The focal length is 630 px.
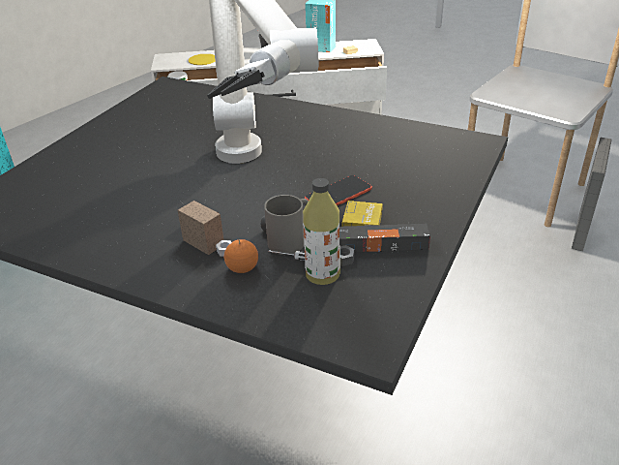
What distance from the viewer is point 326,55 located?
226.4cm

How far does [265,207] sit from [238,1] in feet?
1.558

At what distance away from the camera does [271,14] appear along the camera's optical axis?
1.337 m

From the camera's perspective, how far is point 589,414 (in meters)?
1.788

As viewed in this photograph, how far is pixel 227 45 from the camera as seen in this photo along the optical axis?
1471 mm

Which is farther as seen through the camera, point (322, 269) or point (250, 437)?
point (250, 437)

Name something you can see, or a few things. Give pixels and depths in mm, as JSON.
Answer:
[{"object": "phone", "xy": [346, 189], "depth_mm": 1476}, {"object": "box", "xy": [385, 237], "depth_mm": 1274}]

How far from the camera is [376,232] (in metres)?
1.289

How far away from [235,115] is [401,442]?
99.1cm

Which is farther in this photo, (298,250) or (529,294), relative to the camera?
(529,294)

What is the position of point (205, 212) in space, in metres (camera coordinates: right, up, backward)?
(-0.214, 0.041, -1.287)

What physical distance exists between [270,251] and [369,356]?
0.337 meters

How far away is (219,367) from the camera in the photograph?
197.2cm

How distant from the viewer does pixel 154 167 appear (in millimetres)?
1604

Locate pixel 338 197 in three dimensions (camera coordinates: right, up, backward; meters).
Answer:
(0.068, 0.082, -1.450)

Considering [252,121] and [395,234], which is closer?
[395,234]

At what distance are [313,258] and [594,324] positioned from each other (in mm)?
1318

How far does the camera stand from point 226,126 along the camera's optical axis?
5.109 feet
